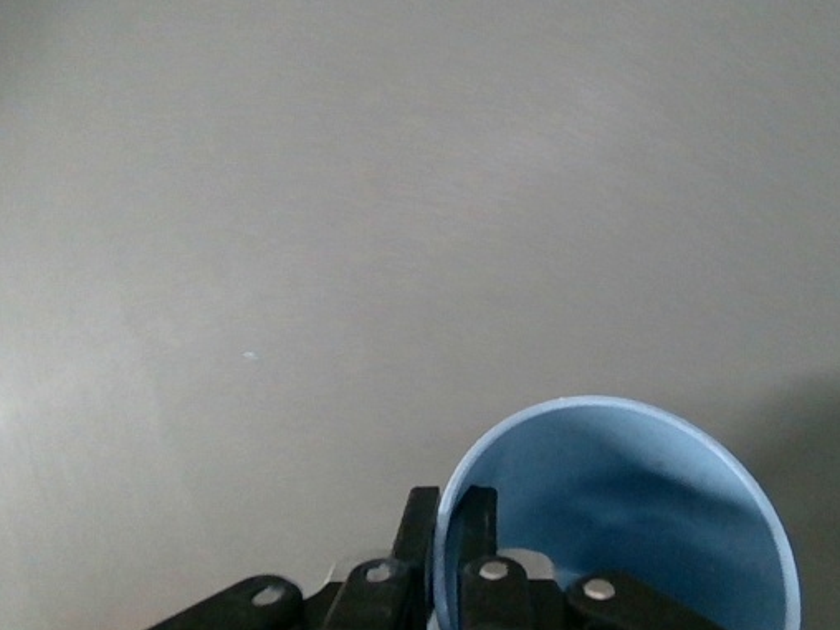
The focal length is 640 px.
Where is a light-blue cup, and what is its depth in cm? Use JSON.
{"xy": [606, 482], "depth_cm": 18.2}
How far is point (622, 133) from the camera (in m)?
0.236
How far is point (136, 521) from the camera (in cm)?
54.5
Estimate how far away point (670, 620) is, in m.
0.102
